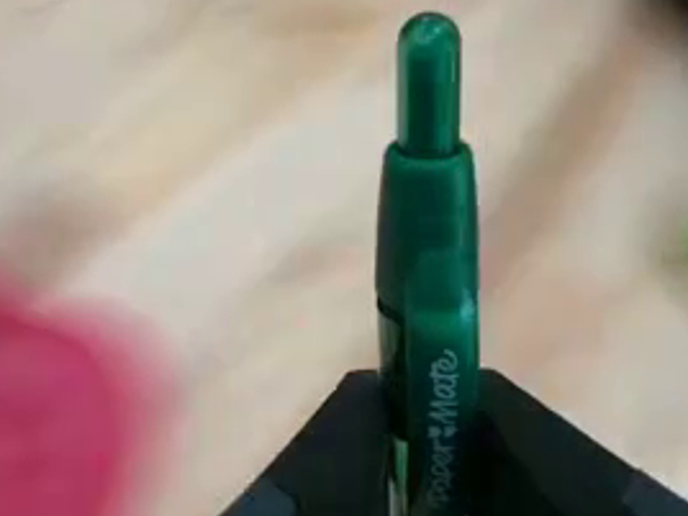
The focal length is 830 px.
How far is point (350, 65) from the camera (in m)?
0.398
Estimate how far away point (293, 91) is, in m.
0.369
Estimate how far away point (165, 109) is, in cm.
32.8
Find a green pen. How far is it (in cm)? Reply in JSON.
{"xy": [430, 204], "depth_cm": 8.5}
